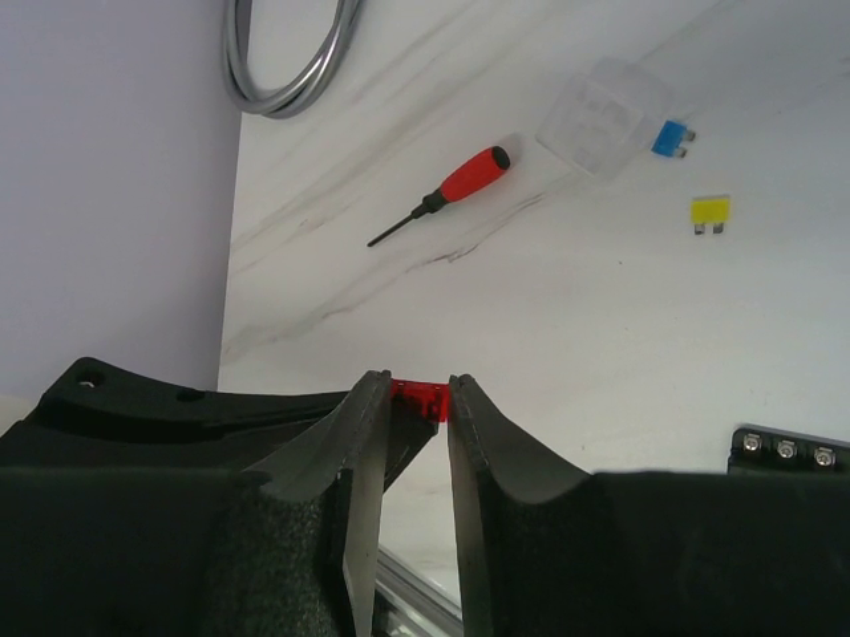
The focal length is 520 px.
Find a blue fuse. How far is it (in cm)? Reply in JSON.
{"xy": [674, 133], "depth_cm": 30.1}
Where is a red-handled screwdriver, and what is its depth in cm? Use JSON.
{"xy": [492, 162], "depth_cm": 36.6}
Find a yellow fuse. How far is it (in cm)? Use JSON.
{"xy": [707, 209], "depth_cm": 29.1}
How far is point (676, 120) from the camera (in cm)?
30.2
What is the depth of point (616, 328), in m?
0.328
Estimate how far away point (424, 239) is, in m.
0.439
